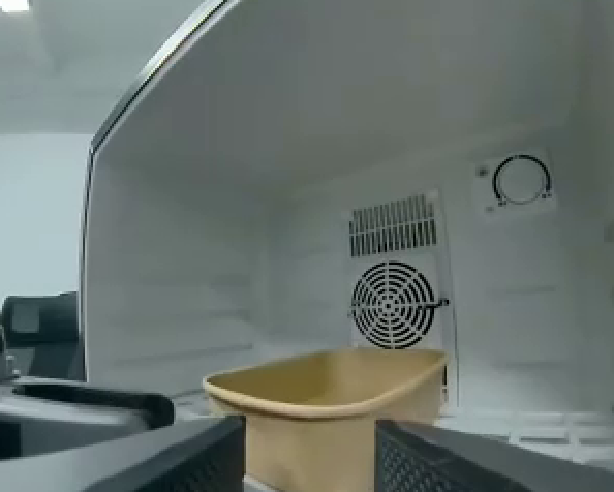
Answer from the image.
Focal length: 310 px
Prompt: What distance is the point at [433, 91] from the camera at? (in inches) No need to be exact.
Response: Somewhere near 7 inches.

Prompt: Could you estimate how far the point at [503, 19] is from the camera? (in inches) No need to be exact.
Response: The point at [503, 19] sits about 5 inches away.

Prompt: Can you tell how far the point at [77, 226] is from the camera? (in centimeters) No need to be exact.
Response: Estimated at 202 centimeters.

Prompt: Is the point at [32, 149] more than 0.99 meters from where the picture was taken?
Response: yes

